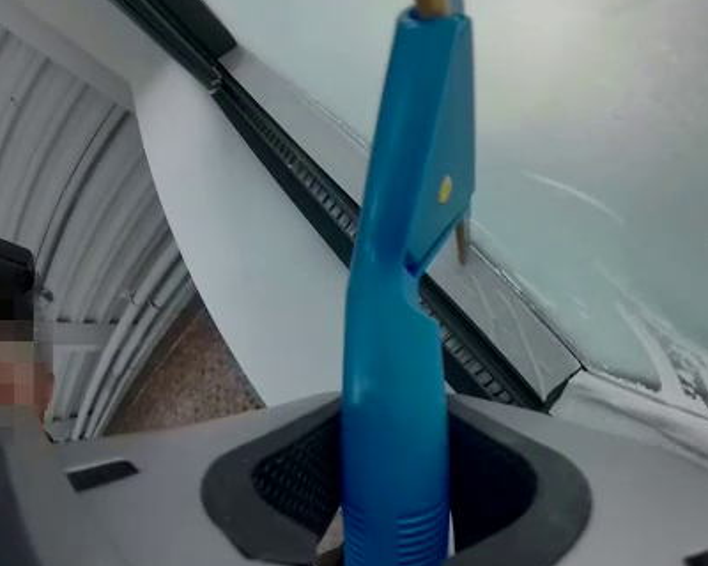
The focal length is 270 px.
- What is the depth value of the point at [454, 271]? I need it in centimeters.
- The point at [454, 271] sits about 25.6 cm away.
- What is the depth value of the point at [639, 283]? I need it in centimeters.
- The point at [639, 283] sits about 17.5 cm away.
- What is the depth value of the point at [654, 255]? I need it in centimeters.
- The point at [654, 255] sits about 16.6 cm away.
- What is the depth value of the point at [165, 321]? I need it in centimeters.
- The point at [165, 321] sits about 191.9 cm away.
